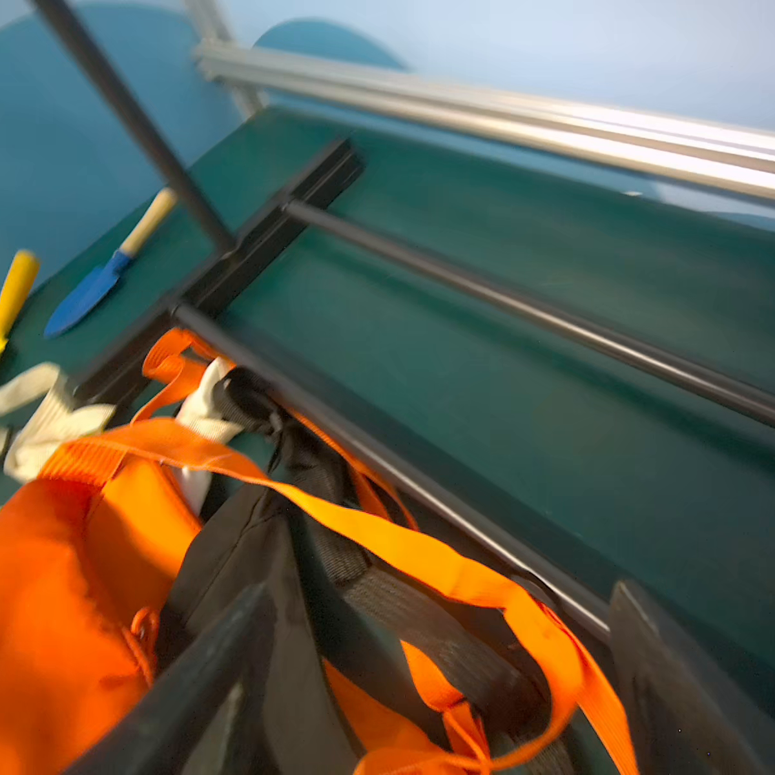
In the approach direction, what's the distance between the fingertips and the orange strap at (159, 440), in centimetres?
17.8 centimetres
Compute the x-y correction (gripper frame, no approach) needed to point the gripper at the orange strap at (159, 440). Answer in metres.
0.183 metres to the left, 0.081 metres down
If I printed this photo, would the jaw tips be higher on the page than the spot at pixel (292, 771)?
yes
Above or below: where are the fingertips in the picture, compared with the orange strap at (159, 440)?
below
